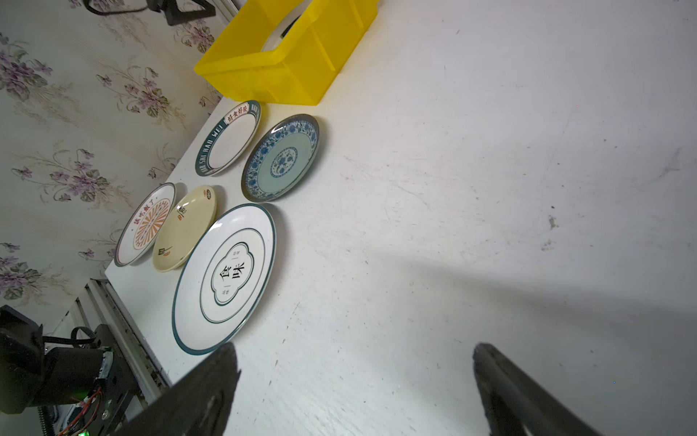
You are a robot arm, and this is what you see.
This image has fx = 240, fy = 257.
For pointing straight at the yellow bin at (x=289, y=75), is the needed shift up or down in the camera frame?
Up
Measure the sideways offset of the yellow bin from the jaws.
9.1 cm left
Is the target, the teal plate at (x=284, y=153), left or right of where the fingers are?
Left
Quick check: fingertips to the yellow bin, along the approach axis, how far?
35.3 cm
